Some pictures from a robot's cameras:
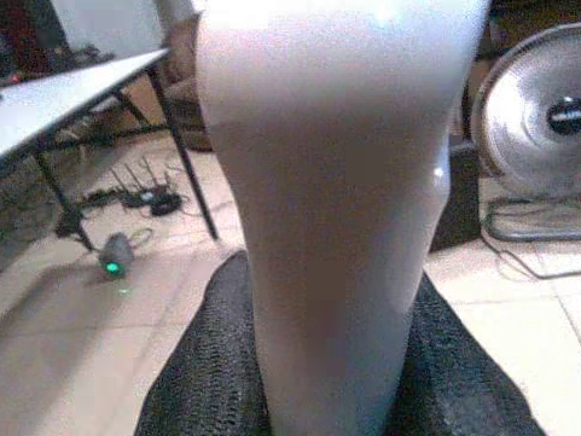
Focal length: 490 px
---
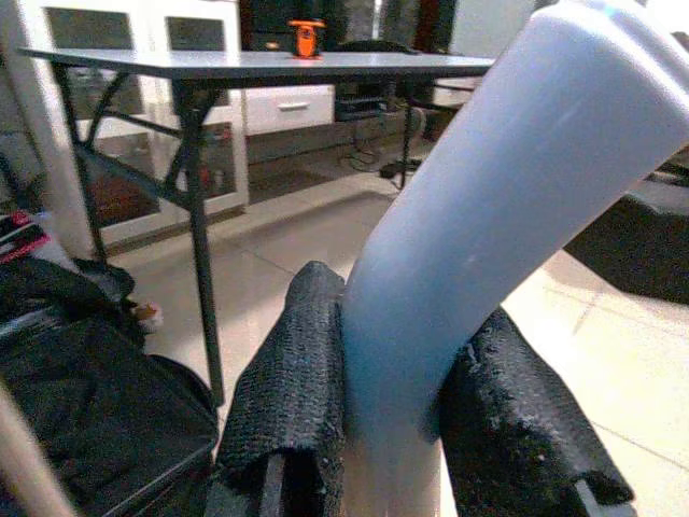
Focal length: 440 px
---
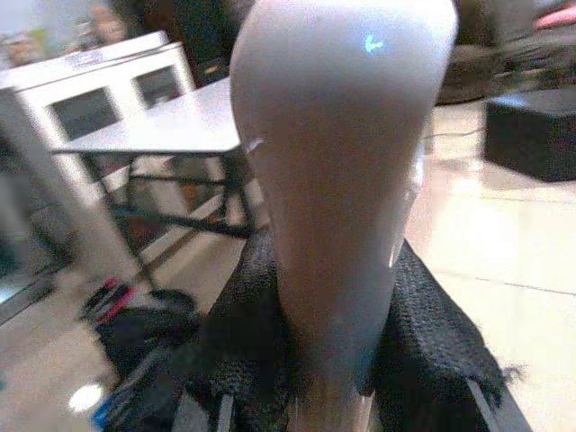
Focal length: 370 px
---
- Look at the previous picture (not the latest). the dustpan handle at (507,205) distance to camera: 5.8 centimeters
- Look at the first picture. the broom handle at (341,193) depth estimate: 6.2 centimeters
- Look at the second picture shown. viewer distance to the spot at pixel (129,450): 55.6 centimeters
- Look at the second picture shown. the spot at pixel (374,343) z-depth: 6.8 centimeters
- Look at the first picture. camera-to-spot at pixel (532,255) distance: 122.9 centimeters
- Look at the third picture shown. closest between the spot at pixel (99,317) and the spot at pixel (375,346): the spot at pixel (375,346)
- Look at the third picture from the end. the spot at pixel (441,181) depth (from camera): 6.9 centimeters
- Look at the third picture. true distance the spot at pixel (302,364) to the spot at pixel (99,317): 100.1 centimeters
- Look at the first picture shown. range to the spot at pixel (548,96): 119.8 centimeters
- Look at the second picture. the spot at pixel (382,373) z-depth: 6.8 centimeters
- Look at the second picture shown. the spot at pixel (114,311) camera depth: 92.4 centimeters
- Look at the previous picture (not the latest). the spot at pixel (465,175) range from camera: 6.0 centimeters
